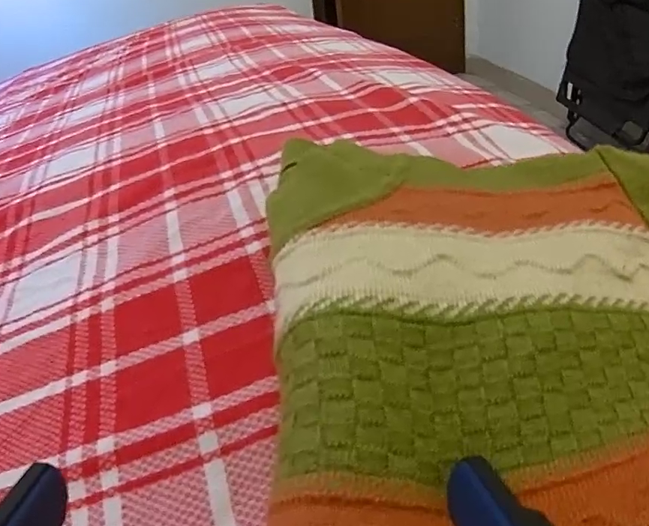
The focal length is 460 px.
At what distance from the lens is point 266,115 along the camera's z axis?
0.375m

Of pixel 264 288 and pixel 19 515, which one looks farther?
pixel 264 288

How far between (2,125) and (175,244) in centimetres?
52.3

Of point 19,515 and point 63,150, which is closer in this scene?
point 19,515

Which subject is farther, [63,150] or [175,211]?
[63,150]

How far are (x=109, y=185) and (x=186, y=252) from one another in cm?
12.6

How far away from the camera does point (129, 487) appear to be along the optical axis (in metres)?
0.129

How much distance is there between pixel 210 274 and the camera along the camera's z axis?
215mm

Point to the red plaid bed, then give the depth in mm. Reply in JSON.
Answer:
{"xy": [4, 310], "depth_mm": 208}

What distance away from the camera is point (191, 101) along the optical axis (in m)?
0.434

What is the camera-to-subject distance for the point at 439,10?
6.847 ft

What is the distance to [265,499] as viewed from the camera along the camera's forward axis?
0.128 metres

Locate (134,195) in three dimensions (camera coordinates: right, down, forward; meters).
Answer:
(-0.125, -0.049, 0.291)

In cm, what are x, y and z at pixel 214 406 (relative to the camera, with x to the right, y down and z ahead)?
(-3.9, 5.1, 15.5)

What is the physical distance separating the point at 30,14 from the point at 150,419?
81.40 inches

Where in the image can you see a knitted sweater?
[491,362]

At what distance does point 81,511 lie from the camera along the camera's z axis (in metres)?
0.122

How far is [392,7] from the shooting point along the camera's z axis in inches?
77.93

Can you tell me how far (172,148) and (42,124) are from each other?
0.276m
